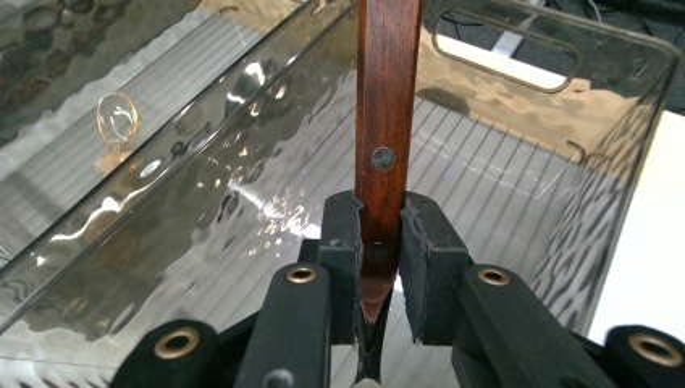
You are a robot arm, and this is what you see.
**Question:** need distance the spot at pixel (x=571, y=207) to the spot at pixel (x=246, y=240)
[inches] Just the number.
**Answer:** 7.1

**Question:** So how far away from us is the spot at pixel (x=349, y=39) in this picture? [inches] Just the number.
**Answer:** 8.6

**Question:** i need the depth for the spot at pixel (x=365, y=157)
[inches] Just the number.
**Answer:** 3.5

**Question:** How far does the spot at pixel (x=246, y=240) lie from the point of view of this shot? [inches] Just the number.
**Answer:** 8.1

**Question:** Camera-to-spot at pixel (x=571, y=207) range? [inches] Just the number.
**Answer:** 7.3

**Question:** What distance is the spot at pixel (x=464, y=112) from the camera at? [inches] Just the number.
**Answer:** 9.5

